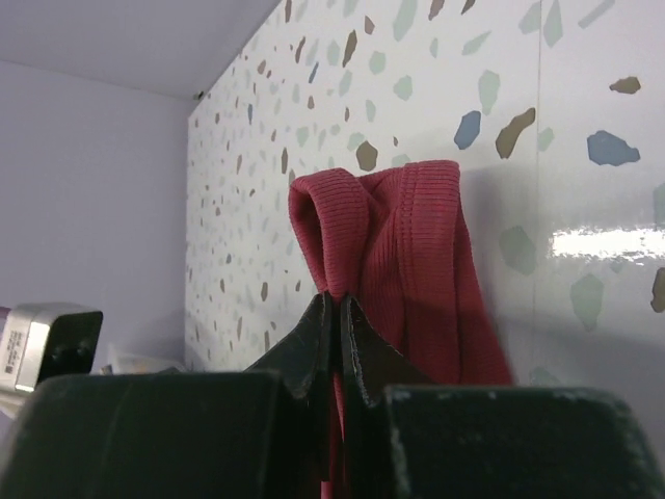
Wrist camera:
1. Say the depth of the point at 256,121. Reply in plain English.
Depth: 0.375 m.
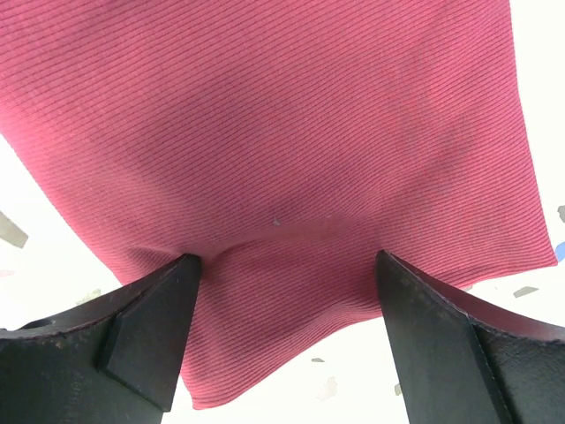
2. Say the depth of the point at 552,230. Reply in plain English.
Depth: 0.197 m.
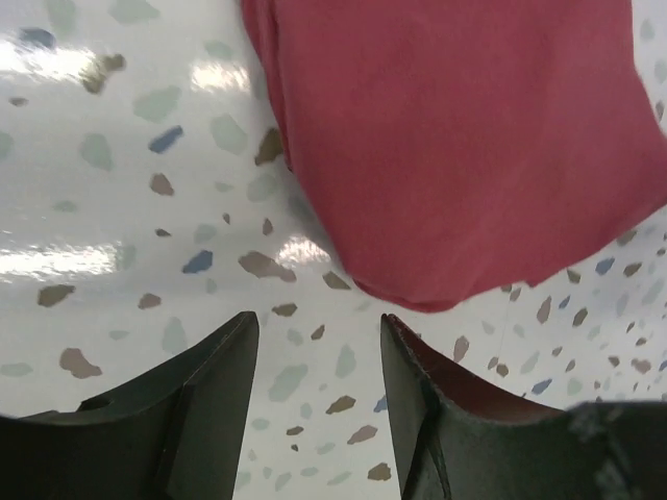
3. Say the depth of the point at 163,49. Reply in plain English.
Depth: 0.166 m.
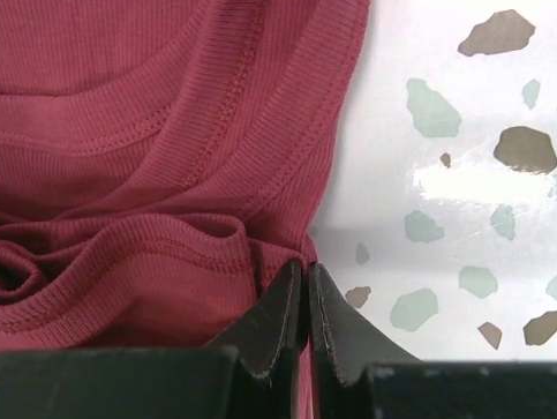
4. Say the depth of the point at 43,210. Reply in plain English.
Depth: 0.172 m.
